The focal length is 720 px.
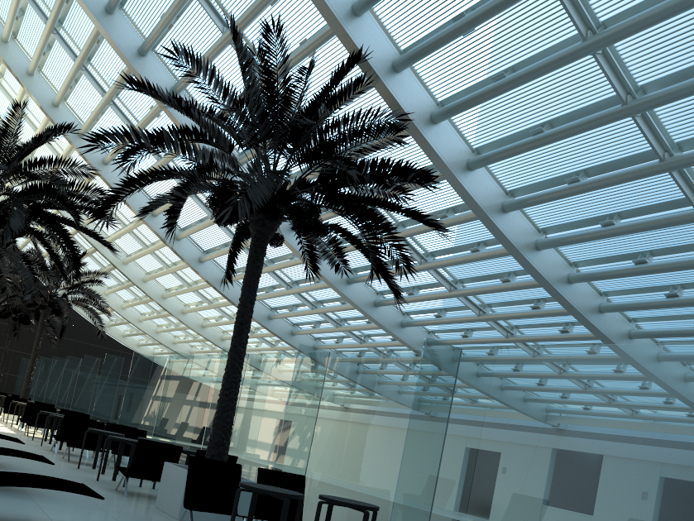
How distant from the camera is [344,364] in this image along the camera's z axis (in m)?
9.84

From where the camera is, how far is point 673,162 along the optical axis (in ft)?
32.0

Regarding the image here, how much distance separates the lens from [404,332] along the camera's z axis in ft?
60.7

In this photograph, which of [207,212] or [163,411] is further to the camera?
[207,212]

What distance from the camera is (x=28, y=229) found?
14.8 metres

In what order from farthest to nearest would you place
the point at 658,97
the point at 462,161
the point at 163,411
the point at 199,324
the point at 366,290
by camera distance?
the point at 199,324
the point at 366,290
the point at 163,411
the point at 462,161
the point at 658,97

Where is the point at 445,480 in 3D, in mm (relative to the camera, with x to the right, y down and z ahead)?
(1051, 2306, 7407)

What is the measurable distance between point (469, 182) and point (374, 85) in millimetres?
2119

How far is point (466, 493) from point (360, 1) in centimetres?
715

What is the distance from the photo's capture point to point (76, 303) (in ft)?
89.1

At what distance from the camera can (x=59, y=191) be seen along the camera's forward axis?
1283 cm

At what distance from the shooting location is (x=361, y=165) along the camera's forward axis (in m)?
10.9

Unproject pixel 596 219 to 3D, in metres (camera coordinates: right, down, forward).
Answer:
(3.96, -0.61, 11.93)

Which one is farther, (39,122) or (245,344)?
(39,122)

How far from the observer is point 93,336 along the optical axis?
125 feet

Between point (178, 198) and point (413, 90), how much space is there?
4444mm

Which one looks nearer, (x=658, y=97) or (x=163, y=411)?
(x=658, y=97)

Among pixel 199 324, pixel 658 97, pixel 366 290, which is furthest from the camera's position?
pixel 199 324

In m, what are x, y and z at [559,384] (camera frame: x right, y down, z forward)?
(1.95, 1.13, 6.58)

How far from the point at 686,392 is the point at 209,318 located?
954 inches

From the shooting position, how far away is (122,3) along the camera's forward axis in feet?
51.5

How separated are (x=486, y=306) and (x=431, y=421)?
8.83m

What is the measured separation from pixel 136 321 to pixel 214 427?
24.6 m
